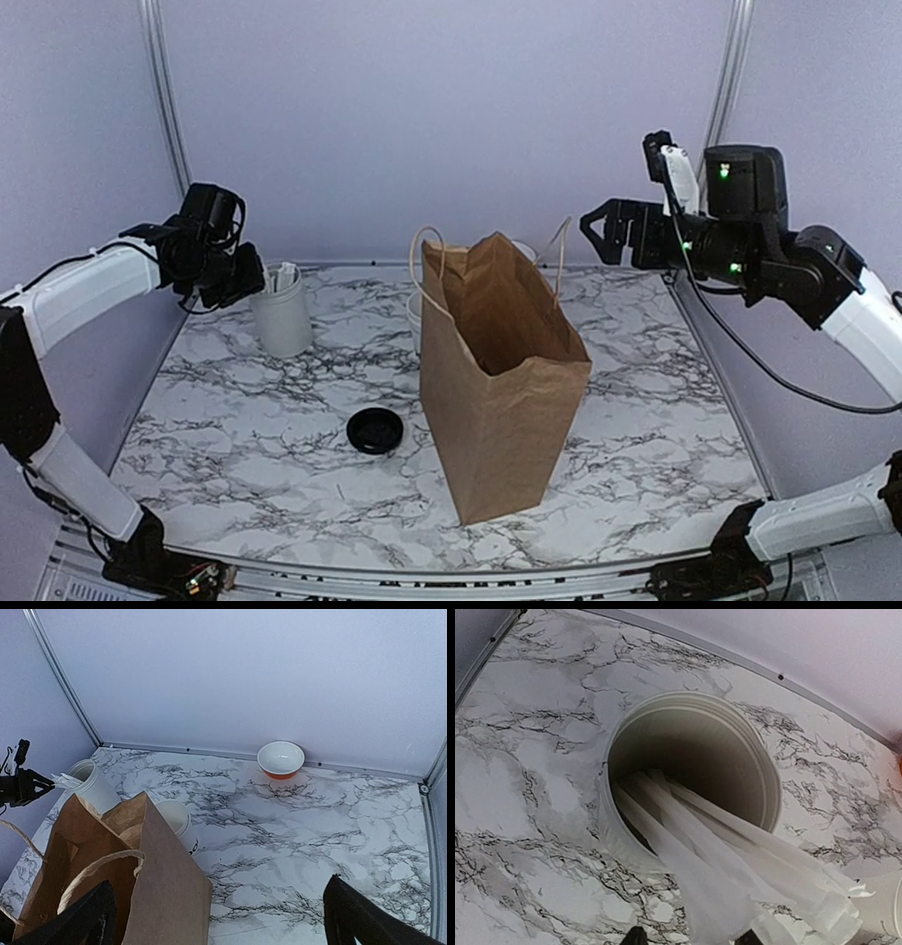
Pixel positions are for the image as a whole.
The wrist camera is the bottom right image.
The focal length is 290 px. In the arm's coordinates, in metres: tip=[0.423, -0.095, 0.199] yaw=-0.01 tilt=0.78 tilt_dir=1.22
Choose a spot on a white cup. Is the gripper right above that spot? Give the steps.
White cup: pixel (692, 781)
Spot straight below the gripper: (630, 896)
Gap right in the picture ≈ 0.046 m
Gap up in the picture ≈ 0.103 m
Picture right, in the arm's axes = (cos(yaw), sin(yaw)) = (cos(-0.01), sin(-0.01)) = (1.000, -0.010)
Picture up, in the arm's axes = (-sin(yaw), cos(yaw)) = (0.010, 1.000)
Move = gap right · picture right + gap up · picture up = 0.046 · (1.000, -0.010) + 0.103 · (0.010, 1.000) = (0.047, 0.103) m
New position = tip + move = (0.423, -0.095) + (0.047, 0.103) = (0.470, 0.008) m
Length of the move = √(0.047² + 0.103²) = 0.113 m
Lined up (within 0.02 m)? 0.113 ≥ 0.02, so no
